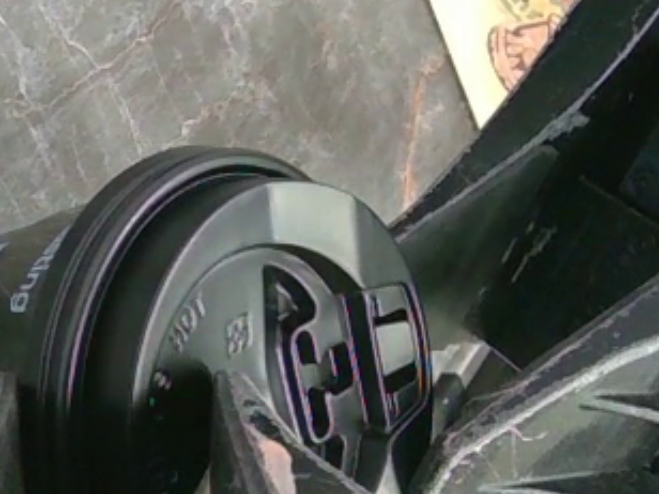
From the viewpoint of this photo, pixel x=69, y=184 is 248 millimetres away.
As far as I can tell, pixel x=638, y=125 is 240 millimetres from the camera.
Measured from the camera, pixel x=516, y=426 is 178 millimetres away.
